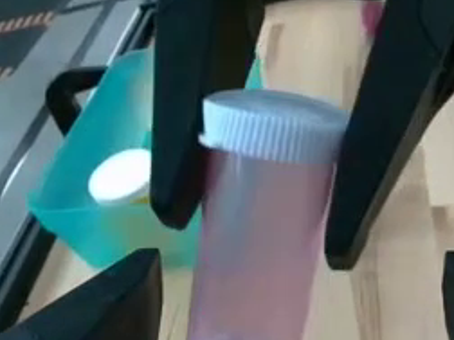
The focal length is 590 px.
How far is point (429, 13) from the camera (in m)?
0.093
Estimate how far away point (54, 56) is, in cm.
271.3
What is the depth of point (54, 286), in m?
0.402
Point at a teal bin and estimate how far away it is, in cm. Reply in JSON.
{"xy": [103, 231], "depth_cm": 36.3}
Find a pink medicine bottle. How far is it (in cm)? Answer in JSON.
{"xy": [271, 137], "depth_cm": 8.8}
